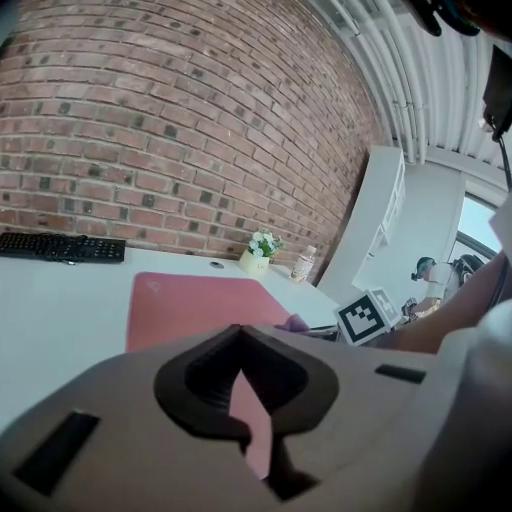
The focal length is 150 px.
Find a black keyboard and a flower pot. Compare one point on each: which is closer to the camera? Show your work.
Black keyboard: at (112, 249), depth ~ 35.3 cm
Flower pot: at (254, 265), depth ~ 60.2 cm
Depths: 35.3 < 60.2
Closer to the camera: black keyboard
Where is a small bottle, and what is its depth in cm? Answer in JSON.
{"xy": [305, 262], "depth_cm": 63.3}
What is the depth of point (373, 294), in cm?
16.8
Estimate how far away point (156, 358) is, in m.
0.06
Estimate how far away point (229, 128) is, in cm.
45.5
